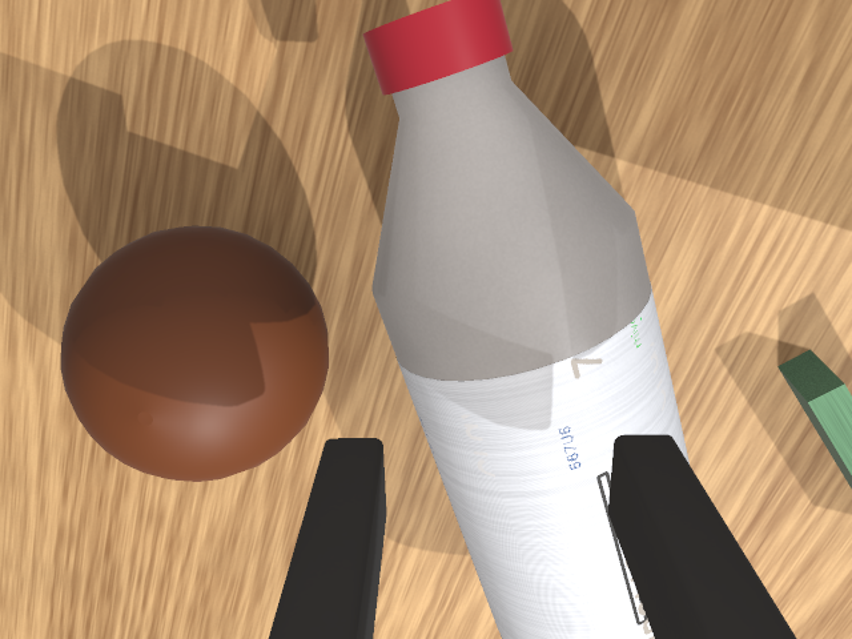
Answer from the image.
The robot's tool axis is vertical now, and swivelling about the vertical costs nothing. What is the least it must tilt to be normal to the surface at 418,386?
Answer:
54 degrees
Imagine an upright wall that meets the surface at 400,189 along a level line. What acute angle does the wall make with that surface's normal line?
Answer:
59 degrees
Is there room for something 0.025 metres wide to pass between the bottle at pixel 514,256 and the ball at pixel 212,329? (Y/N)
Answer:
N
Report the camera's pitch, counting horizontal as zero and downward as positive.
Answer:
66 degrees
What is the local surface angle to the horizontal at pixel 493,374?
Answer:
10 degrees
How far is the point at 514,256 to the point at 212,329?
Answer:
0.068 metres
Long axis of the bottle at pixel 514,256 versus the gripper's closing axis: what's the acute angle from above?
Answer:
73 degrees
